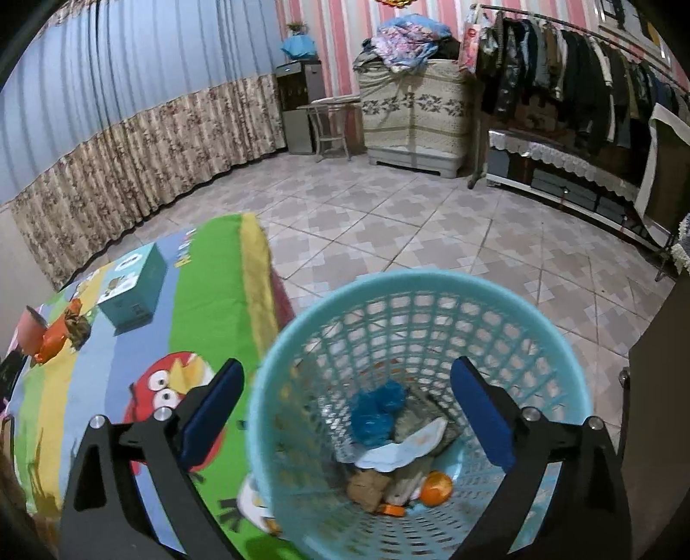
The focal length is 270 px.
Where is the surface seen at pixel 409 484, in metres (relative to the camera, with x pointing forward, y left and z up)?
(0.246, -0.076, -0.245)

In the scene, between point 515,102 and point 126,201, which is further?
point 126,201

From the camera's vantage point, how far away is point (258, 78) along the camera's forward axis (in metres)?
2.021

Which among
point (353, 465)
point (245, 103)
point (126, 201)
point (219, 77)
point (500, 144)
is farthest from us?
point (245, 103)

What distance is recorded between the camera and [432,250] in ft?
3.547

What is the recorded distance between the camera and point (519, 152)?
1283 millimetres

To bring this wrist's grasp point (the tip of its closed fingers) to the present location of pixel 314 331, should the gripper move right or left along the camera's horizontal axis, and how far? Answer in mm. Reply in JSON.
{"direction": "left", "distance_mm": 27}

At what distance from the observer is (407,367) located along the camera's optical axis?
306 millimetres

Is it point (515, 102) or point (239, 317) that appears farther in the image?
point (515, 102)

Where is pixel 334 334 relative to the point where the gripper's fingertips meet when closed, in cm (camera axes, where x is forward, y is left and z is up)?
(10.2, 1.1, -1.0)

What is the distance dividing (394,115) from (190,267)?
1807mm

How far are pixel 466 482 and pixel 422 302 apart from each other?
25.1 cm

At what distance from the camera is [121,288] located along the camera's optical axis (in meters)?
0.222

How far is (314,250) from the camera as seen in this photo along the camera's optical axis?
1160 mm

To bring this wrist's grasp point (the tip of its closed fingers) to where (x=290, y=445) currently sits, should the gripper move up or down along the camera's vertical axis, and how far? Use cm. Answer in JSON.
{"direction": "down", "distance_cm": 8.4}

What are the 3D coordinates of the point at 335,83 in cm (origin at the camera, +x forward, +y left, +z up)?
(209.5, 10.4, 197.3)

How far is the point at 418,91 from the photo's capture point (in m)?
1.370

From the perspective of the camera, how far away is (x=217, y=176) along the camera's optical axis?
2402 millimetres

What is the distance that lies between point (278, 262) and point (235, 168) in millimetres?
2000

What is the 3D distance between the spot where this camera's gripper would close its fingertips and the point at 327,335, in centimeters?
9.7

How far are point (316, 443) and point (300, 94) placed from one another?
2.777m

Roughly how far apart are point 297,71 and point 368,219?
6.129 ft

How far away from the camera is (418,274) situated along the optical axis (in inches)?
9.07

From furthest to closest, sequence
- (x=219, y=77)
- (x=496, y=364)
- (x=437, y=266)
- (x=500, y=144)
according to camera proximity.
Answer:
(x=219, y=77) > (x=500, y=144) > (x=437, y=266) > (x=496, y=364)

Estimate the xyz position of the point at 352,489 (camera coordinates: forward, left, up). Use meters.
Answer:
(0.232, -0.007, -0.233)

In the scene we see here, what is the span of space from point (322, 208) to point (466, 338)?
133.5 centimetres
